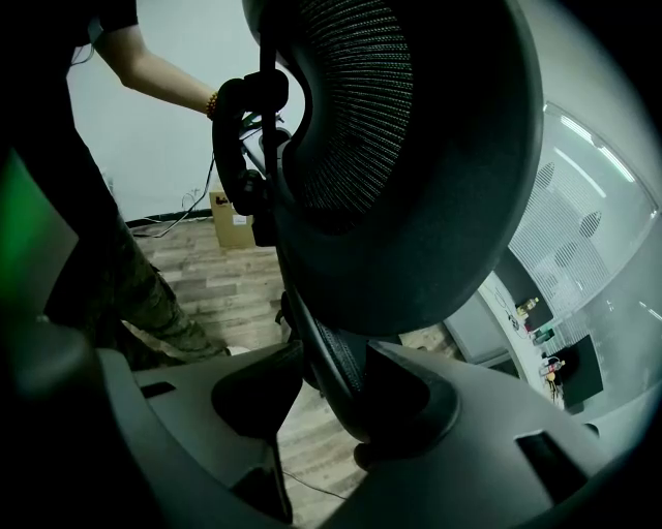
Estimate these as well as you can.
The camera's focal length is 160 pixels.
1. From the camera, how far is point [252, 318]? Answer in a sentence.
It's 99 cm away.
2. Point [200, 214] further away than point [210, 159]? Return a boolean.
true
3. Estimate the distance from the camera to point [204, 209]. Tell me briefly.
Depth: 135 cm.
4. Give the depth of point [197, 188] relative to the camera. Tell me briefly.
Estimated at 117 cm.
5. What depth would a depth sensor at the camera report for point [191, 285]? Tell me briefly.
97 cm, roughly.
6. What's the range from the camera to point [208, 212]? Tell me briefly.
About 139 cm from the camera.
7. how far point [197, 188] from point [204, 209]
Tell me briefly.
About 24 cm apart.
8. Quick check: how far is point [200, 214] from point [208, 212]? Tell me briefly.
Close to 10 cm.
